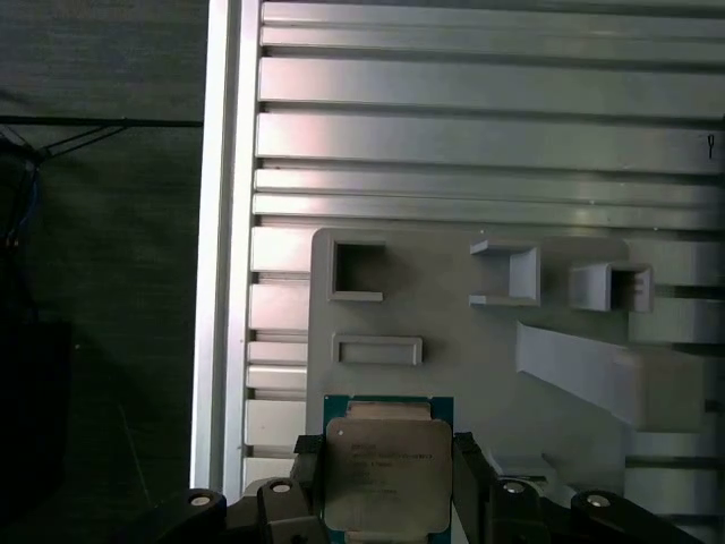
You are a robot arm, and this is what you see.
Judging by eye, the spot at pixel (107, 232) is 116.9 cm from the camera.
The grey tray seen at (453, 364) appears at a camera distance of 30.3 cm.
The scene depth at the spot at pixel (666, 102) is 31.5 cm.
In this image, the depth of the spot at pixel (474, 50) is roughly 31.6 cm.
Out of the spot at pixel (120, 245) and the spot at pixel (282, 221), the one further from the camera is the spot at pixel (120, 245).
Measured from the camera, the closer of the spot at pixel (339, 431) and the spot at pixel (323, 93) is the spot at pixel (339, 431).
